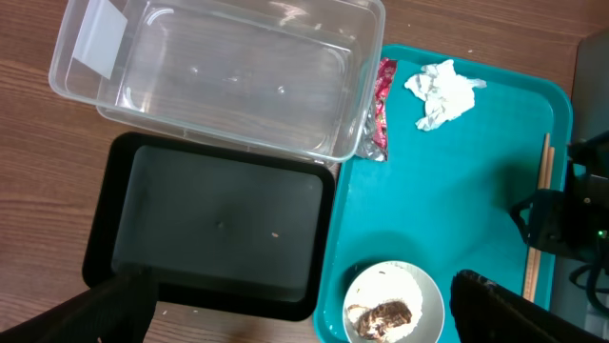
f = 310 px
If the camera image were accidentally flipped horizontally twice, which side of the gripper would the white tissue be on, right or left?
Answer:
right
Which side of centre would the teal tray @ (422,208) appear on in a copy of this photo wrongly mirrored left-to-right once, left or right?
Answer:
left
